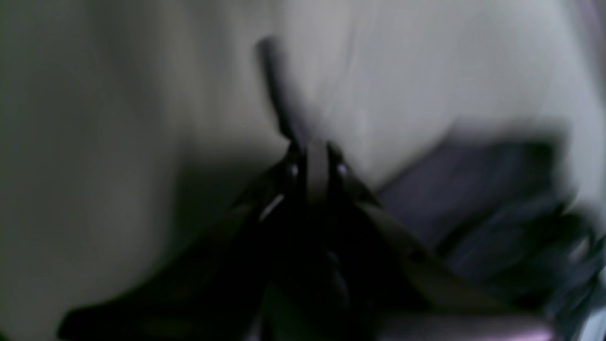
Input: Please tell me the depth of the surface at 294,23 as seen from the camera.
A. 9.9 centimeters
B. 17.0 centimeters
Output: B
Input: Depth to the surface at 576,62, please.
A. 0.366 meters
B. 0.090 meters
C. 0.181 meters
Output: A
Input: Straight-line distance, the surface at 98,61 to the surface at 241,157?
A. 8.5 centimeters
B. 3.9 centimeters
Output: A
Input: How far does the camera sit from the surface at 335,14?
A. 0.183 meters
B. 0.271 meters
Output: A
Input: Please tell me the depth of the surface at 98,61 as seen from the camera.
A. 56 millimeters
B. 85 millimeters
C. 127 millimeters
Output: C
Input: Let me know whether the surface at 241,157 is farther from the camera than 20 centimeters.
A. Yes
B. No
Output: B
